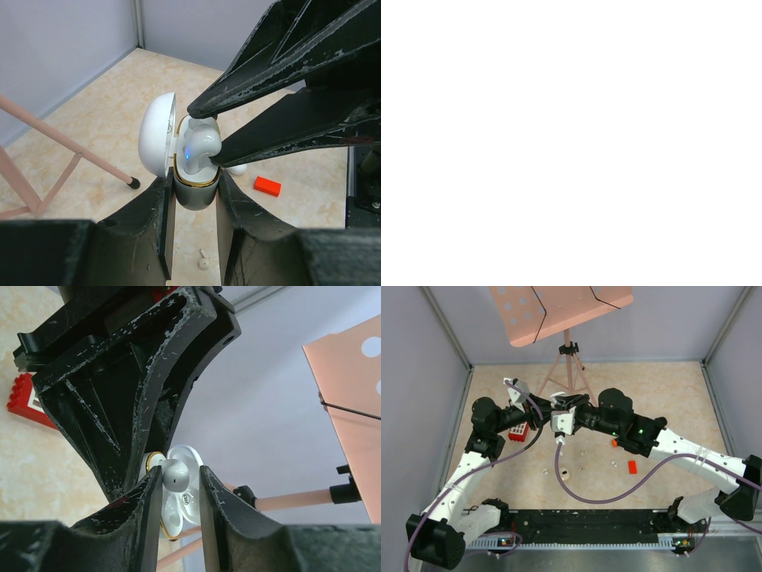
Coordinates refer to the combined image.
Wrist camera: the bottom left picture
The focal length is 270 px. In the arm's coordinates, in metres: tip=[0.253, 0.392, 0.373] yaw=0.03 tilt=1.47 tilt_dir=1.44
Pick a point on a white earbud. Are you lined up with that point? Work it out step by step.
White earbud: at (175, 474)
Where the gripper would land if it went straight down: (180, 472)
Gap right in the image ≈ -0.002 m
Gap up in the image ≈ -0.002 m
Image right, in the arm's axes = (cos(yaw), sin(yaw)) = (cos(0.03), sin(0.03)) = (1.000, 0.030)
Image up, in the arm's axes = (-sin(yaw), cos(yaw)) = (-0.030, 1.000)
Move = gap right * image right + gap up * image up = -0.002 * (1.000, 0.030) + (-0.002) * (-0.030, 1.000) = (-0.002, -0.002) m
Target = tip + move = (0.253, 0.392) + (-0.002, -0.002) = (0.251, 0.390) m
Length of the move = sqrt((-0.002)^2 + (-0.002)^2) = 0.003 m
Lined up (within 0.02 m)? 0.003 < 0.02, so yes
